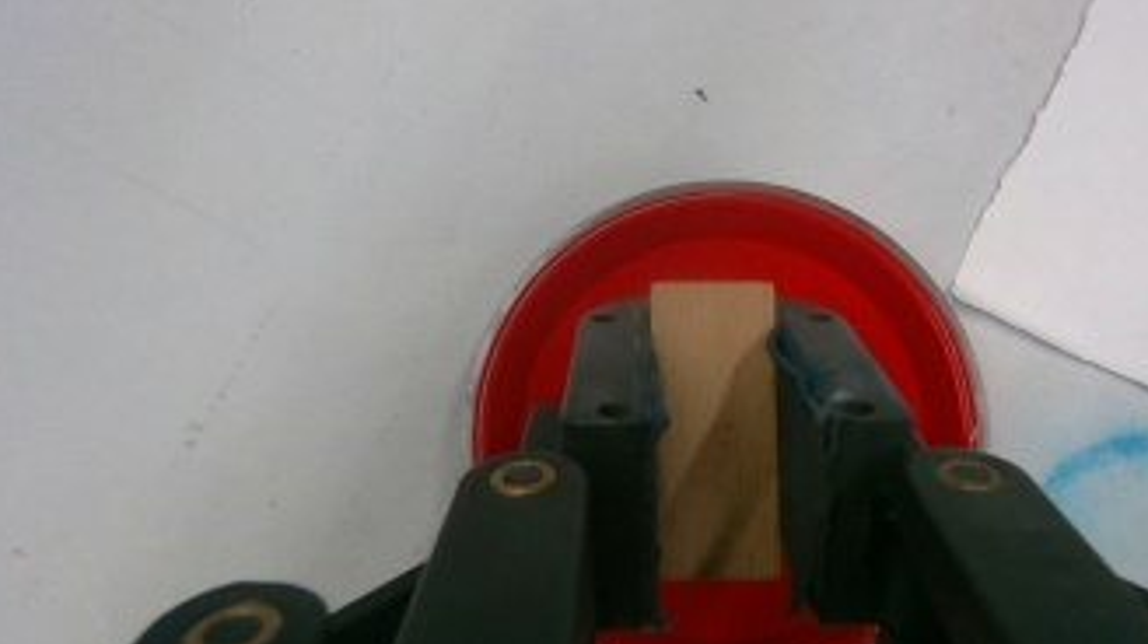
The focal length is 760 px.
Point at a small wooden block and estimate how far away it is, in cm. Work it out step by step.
Pixel: (708, 316)
Edge pixels: (711, 286), (720, 580)
Span in the image = √((720 - 711)² + (580 - 286)²) = 294 px
Physical span ≈ 3.8 cm
Depth = focal length · physical span / span in the image = 760 · 3.8 / 294 = 9.8 cm
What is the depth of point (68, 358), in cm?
13.8
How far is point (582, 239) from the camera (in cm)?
11.7
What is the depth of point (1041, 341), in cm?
12.5
